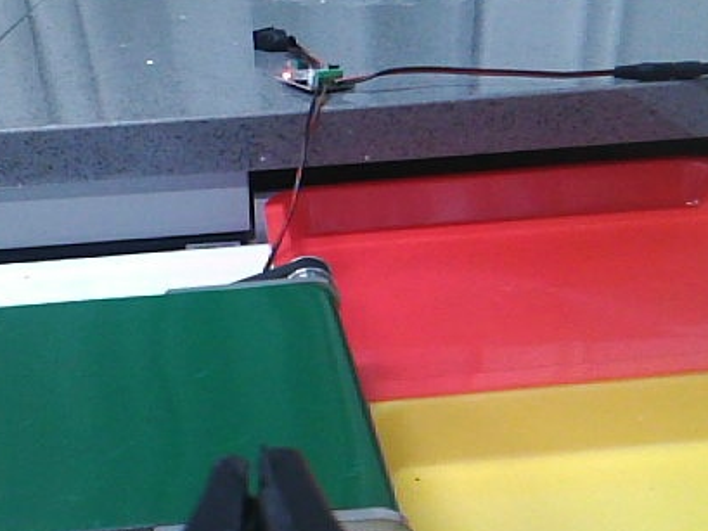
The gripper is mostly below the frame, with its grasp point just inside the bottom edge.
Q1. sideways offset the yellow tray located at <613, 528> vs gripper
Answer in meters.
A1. 0.139 m to the right.

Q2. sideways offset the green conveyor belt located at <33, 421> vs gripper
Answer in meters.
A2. 0.083 m to the left.

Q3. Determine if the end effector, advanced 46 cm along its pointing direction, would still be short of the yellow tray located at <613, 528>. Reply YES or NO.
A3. NO.

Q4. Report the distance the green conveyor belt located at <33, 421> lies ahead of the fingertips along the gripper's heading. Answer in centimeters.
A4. 17.6 cm.

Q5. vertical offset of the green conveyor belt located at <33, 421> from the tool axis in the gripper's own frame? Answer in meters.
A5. 0.084 m down.

